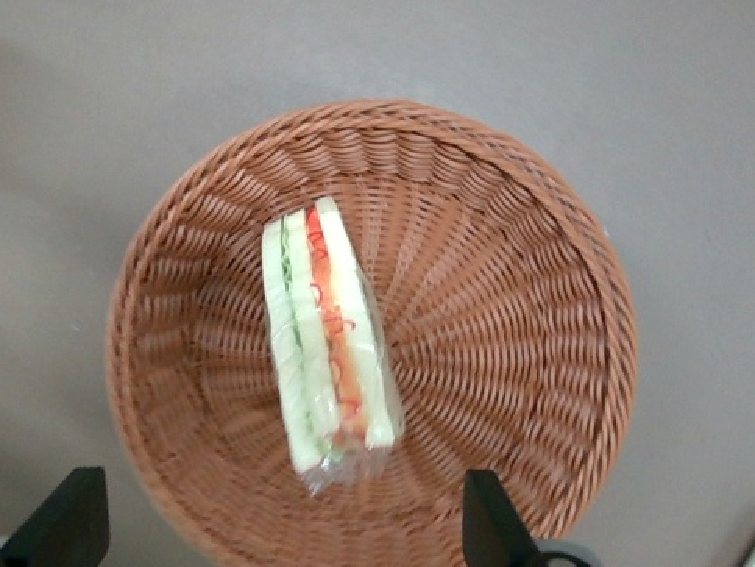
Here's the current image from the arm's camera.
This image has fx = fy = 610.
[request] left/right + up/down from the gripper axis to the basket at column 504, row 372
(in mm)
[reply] Shift 117mm right and 35mm down.
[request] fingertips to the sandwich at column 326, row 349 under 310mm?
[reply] yes
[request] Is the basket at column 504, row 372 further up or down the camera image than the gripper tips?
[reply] The basket at column 504, row 372 is further up in the camera image.
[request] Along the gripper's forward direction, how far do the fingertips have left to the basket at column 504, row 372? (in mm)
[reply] It's 202mm.
